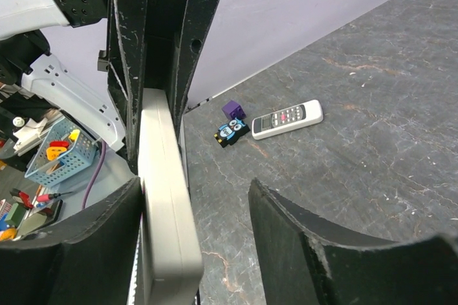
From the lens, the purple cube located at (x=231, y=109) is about 61.9 cm away.
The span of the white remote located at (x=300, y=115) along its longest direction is 13.3 cm.
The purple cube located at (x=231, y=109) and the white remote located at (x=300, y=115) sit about 15.6 cm from each other.
